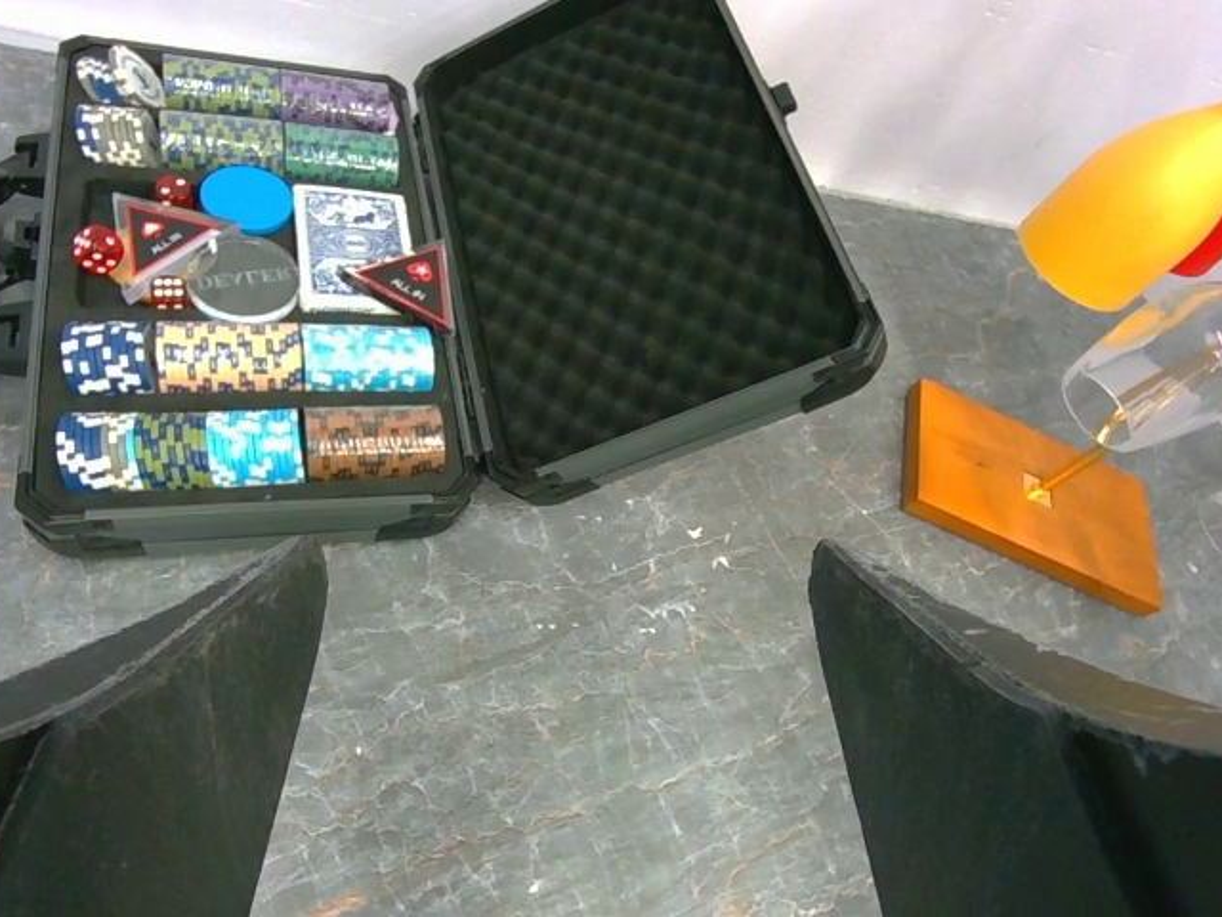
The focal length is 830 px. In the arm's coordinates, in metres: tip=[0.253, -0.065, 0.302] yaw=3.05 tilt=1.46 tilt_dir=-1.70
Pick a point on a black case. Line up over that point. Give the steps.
Black case: at (667, 319)
Spot straight below the gripper: (387, 825)
Gap right in the picture ~ 0.109 m
Gap up in the picture ~ 0.242 m
Picture right, in the arm's axes = (cos(yaw), sin(yaw)) = (cos(3.05), sin(3.05)) = (-0.996, 0.091)
Picture up, in the arm's axes = (-sin(yaw), cos(yaw)) = (-0.091, -0.996)
Move = gap right * picture right + gap up * picture up = 0.109 * (-0.996, 0.091) + 0.242 * (-0.091, -0.996) = (-0.131, -0.231) m
New position = tip + move = (0.253, -0.065) + (-0.131, -0.231) = (0.122, -0.296) m
Length of the move = sqrt((-0.131)**2 + (-0.231)**2) = 0.266 m
Lined up to begin with (within 0.02 m)? 0.266 >= 0.02, so no
